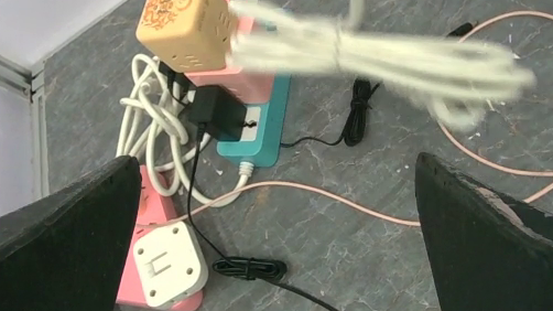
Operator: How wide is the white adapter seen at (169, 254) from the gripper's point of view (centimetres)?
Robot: About 5.7 cm.
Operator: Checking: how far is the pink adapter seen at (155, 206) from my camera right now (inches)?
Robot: Around 17.9 in.
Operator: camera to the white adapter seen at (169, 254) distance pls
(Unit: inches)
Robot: Around 16.0 in.
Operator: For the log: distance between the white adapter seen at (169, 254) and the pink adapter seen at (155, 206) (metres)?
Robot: Somewhere around 0.063 m.
